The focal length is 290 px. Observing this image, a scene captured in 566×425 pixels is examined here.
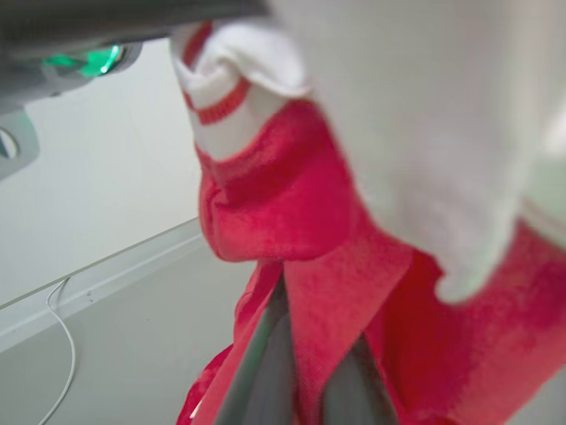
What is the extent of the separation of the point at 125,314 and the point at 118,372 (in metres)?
0.156

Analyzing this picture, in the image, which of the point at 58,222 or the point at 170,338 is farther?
the point at 58,222

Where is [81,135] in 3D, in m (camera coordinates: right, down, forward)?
(-0.366, -0.140, 0.567)

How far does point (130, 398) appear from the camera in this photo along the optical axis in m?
0.425

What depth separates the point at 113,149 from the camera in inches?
24.19

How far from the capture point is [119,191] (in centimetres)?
64.6

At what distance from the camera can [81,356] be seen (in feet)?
1.821

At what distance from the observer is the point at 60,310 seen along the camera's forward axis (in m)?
0.651

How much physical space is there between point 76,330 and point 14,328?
122mm

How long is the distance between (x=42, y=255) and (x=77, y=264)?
6.9cm

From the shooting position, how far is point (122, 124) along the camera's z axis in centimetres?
60.5

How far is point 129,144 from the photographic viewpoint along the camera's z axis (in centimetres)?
62.6

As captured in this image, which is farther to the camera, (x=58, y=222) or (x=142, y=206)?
(x=142, y=206)

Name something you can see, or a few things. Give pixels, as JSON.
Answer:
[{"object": "thin white cable", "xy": [72, 349]}]

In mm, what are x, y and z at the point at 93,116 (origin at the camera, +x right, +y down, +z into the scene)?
(-346, -175, 570)

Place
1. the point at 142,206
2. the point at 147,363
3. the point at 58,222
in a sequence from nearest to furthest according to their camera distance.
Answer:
the point at 147,363 → the point at 58,222 → the point at 142,206

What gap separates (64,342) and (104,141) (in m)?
0.409

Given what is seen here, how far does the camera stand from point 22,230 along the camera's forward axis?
1.840ft
